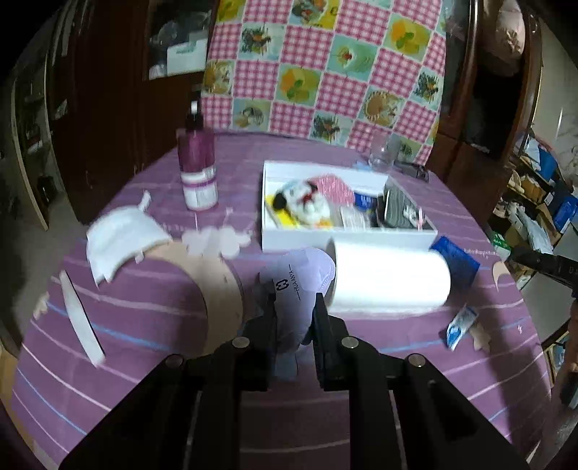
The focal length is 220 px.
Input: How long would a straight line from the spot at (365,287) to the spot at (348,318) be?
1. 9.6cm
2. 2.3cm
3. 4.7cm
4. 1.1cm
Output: 3
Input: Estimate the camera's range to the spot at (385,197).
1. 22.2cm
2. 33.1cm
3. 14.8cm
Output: 2
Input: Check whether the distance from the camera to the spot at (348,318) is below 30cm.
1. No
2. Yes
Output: 2
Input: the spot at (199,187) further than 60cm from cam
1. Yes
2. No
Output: 2
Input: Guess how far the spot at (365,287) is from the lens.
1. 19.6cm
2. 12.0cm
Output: 1
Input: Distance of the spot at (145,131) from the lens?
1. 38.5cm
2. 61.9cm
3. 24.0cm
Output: 2
